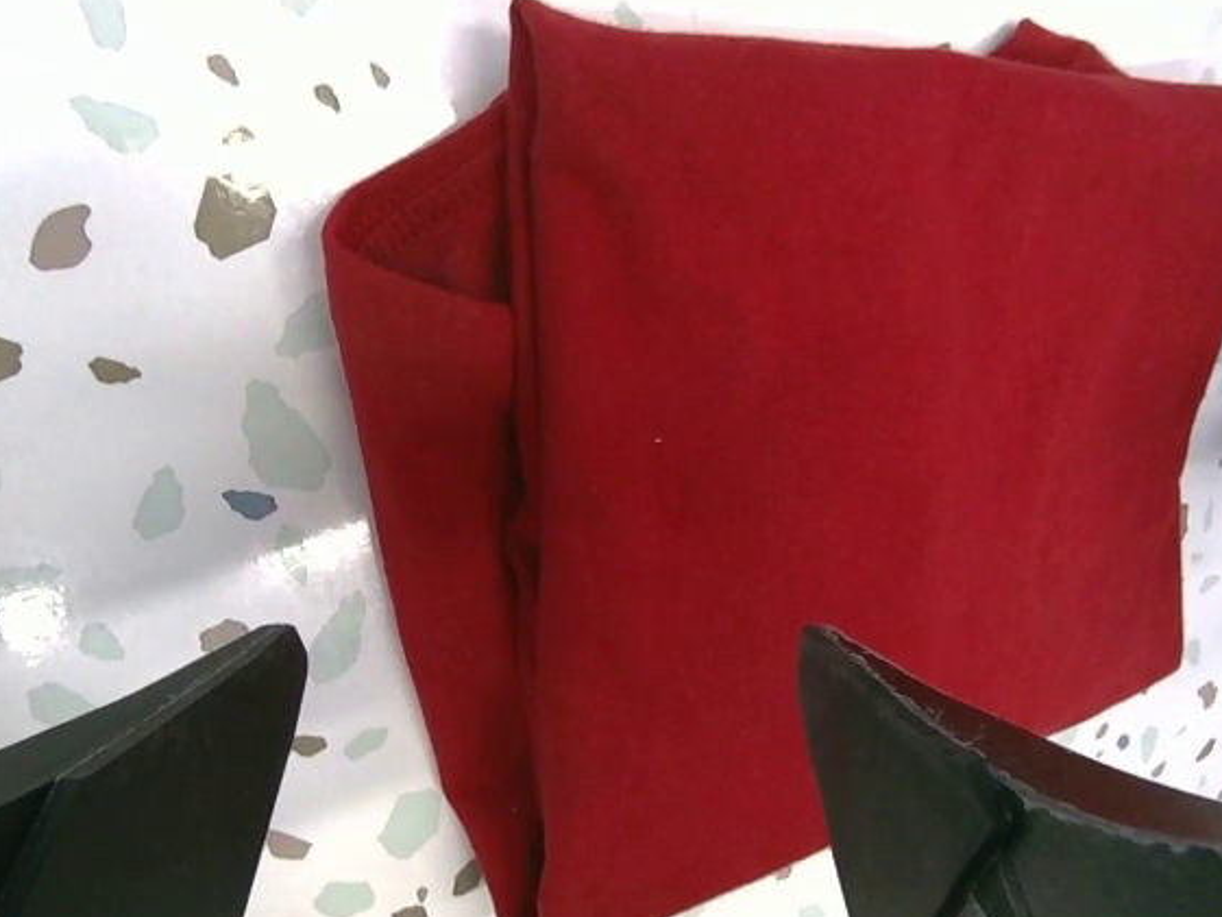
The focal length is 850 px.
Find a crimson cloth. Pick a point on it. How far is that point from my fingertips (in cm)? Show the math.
Where the fingertips would meet: at (546, 642), depth ~ 14.8 cm
Crimson cloth: at (741, 340), depth ~ 18.9 cm
Forward = object depth - fingertip depth = 18.9 - 14.8 = 4.1 cm
Right of the fingertips ~ 4.1 cm
Down from the fingertips ~ -6.0 cm
Straight-line distance = sqrt(forward**2 + right**2 + down**2) = sqrt(4.1**2 + 4.1**2 + (-6.0)**2) = 8.3 cm
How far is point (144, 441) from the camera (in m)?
0.173
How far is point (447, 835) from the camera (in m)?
0.233
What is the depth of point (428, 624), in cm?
20.0
